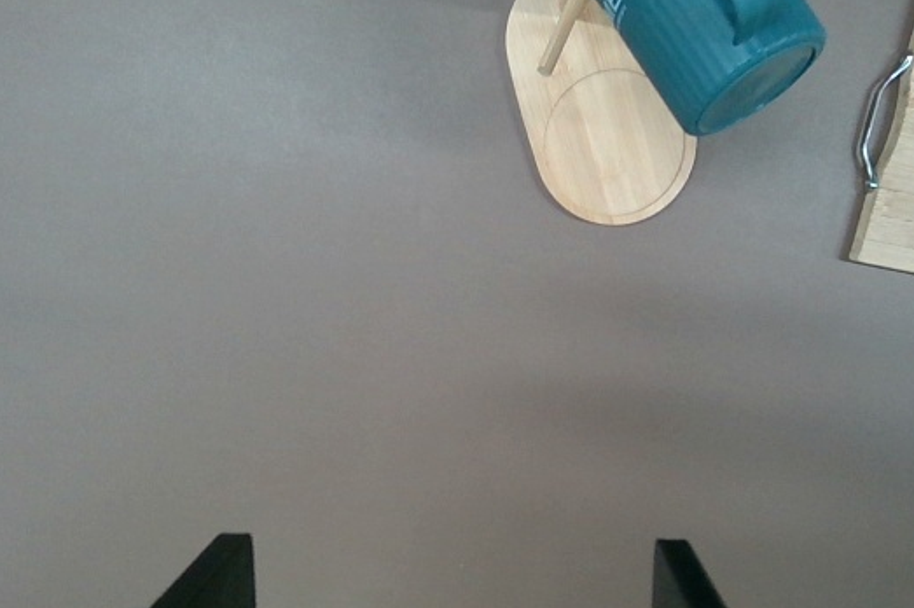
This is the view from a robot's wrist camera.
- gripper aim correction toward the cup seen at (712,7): right: 10.6 cm, then up: 19.1 cm
